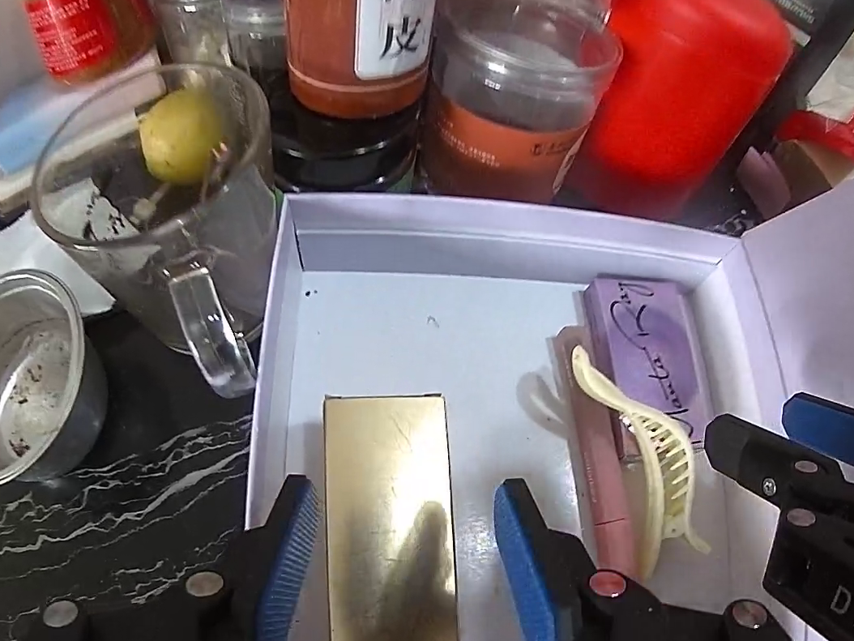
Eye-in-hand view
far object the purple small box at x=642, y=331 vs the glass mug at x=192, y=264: the purple small box
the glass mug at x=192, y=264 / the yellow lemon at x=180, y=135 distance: 121 millimeters
